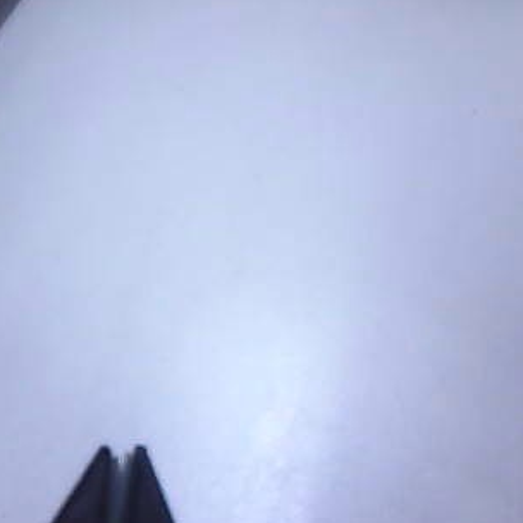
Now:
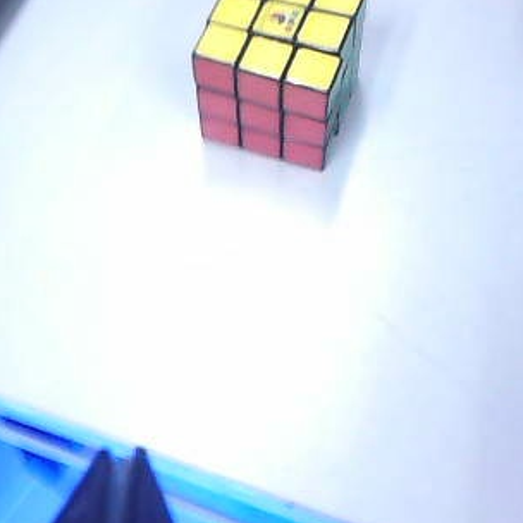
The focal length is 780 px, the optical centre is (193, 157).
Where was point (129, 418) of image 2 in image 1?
out of view
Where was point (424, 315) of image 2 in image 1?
out of view
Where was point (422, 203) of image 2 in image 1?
out of view
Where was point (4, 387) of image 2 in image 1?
out of view
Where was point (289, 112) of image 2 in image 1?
out of view
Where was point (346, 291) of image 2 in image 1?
out of view
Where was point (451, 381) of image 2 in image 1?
out of view
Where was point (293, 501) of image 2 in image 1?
out of view
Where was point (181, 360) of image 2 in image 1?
out of view
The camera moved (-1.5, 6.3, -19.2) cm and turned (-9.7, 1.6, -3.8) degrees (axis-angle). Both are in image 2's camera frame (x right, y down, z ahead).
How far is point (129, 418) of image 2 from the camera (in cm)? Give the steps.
Same point in image 1: out of view, so can't triangulate
Depth by eye ~ 28.3 cm
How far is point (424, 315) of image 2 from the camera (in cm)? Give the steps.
Same point in image 1: out of view, so can't triangulate
Depth by eye ~ 29.6 cm
